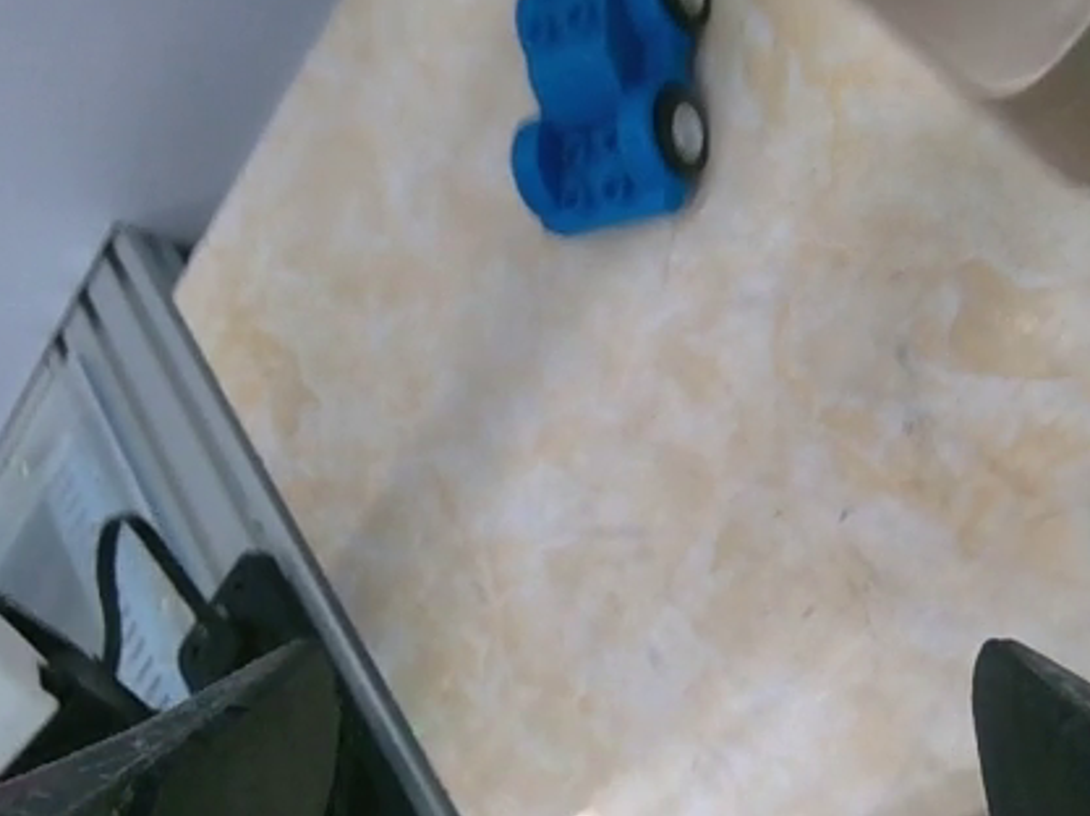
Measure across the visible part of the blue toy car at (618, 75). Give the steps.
Real size ~ 5.0 cm
Edges: (530, 74), (692, 77)
Size in pixels = sqrt((692 - 530)**2 + (77 - 74)**2) = 162 px
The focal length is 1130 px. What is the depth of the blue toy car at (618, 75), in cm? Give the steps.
Depth = focal length * real size / size in pixels = 1130 * 5.0 / 162 = 34.9 cm
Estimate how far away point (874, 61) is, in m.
0.325
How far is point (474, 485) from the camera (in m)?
0.404
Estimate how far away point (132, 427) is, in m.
0.537
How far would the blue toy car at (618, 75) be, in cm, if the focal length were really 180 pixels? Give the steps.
Depth = focal length * real size / size in pixels = 180 * 5.0 / 162 = 5.6 cm
